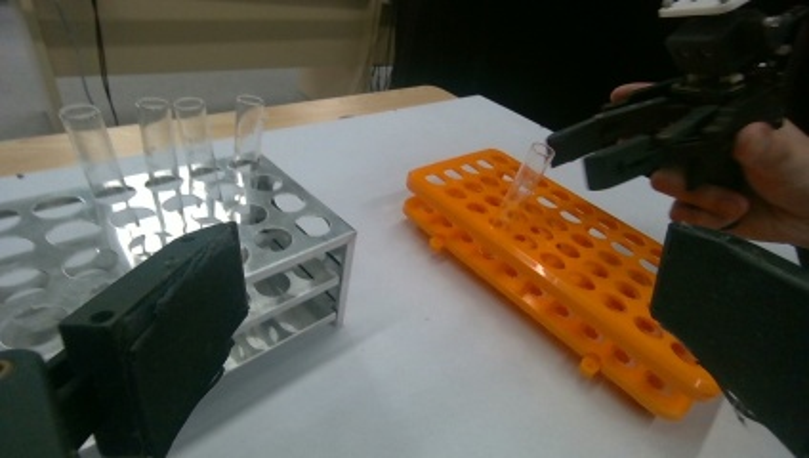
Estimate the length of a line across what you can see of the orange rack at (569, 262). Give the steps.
Real span: about 23.9 cm
Edge pixels: (444, 161), (718, 390)
Apparent span = sqrt((718 - 444)^2 + (390 - 161)^2) = 357 px
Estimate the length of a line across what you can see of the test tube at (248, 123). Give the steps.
Real span: about 4.2 cm
Edge pixels: (247, 167), (250, 96)
Apparent span = sqrt((250 - 247)^2 + (167 - 96)^2) = 71 px
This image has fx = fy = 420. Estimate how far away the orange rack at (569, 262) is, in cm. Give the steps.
Depth = focal length * real span / apparent span = 420 * 23.9 / 357 = 28.1 cm
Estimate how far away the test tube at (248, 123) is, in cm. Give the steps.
Depth = focal length * real span / apparent span = 420 * 4.2 / 71 = 24.8 cm
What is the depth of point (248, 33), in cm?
151.7
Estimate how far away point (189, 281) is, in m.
0.069
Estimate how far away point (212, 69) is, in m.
1.511
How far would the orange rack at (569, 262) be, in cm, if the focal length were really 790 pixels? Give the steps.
Depth = focal length * real span / apparent span = 790 * 23.9 / 357 = 52.9 cm
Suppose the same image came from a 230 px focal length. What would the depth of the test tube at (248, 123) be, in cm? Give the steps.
Depth = focal length * real span / apparent span = 230 * 4.2 / 71 = 13.6 cm
